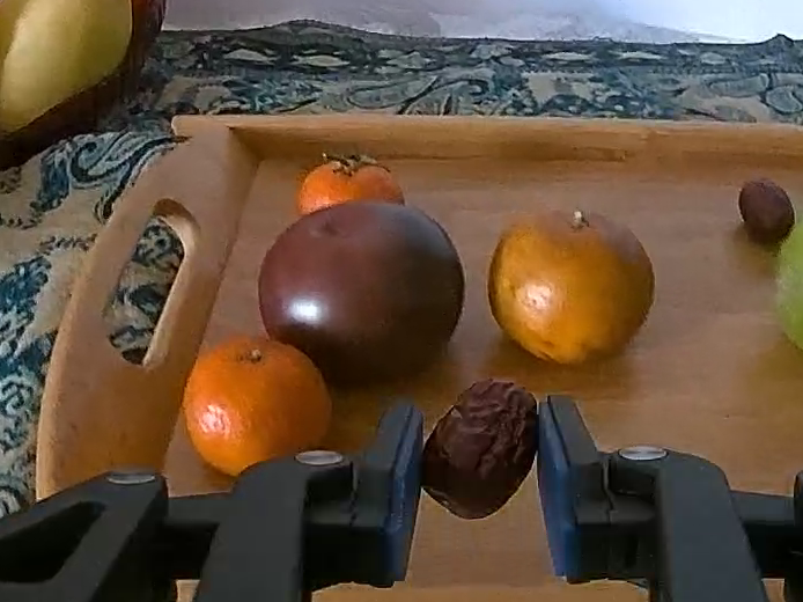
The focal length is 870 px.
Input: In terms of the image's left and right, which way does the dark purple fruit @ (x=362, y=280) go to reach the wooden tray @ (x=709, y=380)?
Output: Right
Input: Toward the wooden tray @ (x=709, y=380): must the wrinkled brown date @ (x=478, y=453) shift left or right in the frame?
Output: Right
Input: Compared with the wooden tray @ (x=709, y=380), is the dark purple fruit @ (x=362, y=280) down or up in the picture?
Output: Up
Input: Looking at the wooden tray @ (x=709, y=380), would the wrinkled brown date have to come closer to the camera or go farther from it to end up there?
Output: Farther
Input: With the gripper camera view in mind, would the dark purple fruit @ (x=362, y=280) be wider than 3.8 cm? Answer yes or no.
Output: Yes
